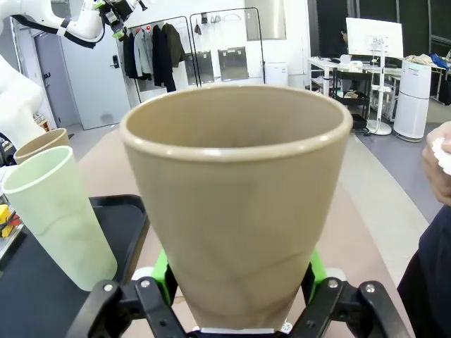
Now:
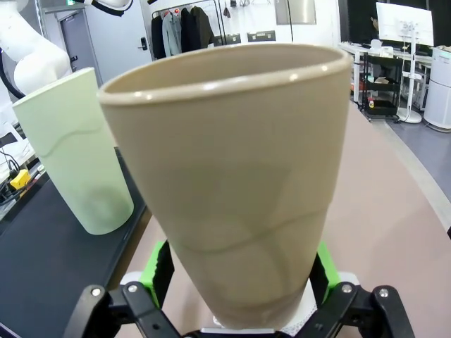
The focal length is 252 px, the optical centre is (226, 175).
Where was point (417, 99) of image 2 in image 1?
[387, 111]
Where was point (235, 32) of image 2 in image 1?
[205, 49]
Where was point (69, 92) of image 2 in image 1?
[54, 183]
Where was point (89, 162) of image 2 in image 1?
[78, 237]
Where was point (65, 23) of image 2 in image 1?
[39, 39]
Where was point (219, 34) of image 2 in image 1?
[190, 51]
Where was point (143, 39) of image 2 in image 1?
[115, 56]
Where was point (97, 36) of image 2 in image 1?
[70, 54]
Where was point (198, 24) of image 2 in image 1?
[169, 41]
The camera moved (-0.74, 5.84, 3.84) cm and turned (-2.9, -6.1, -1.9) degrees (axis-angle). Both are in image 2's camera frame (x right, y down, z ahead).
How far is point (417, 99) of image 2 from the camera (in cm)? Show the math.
Same point in image 1: (387, 111)
Lens distortion: too large to triangulate
Estimated depth ≈ 239.8 cm
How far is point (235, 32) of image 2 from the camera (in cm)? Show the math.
Same point in image 1: (205, 49)
Lens distortion: too large to triangulate
Estimated depth ≈ 345.8 cm
